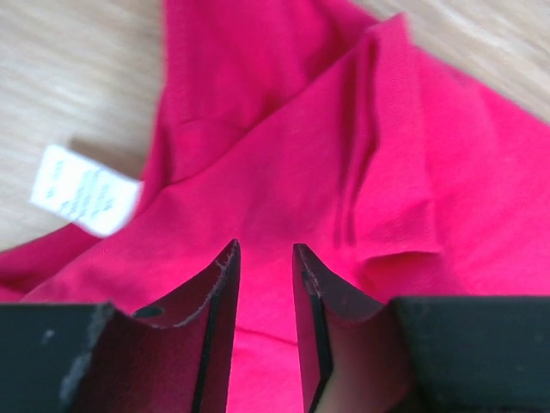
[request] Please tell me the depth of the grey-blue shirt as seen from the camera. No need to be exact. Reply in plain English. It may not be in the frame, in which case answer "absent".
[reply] absent
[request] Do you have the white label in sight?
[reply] Yes.
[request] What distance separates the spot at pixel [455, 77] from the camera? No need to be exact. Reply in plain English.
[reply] It's about 6 inches away.
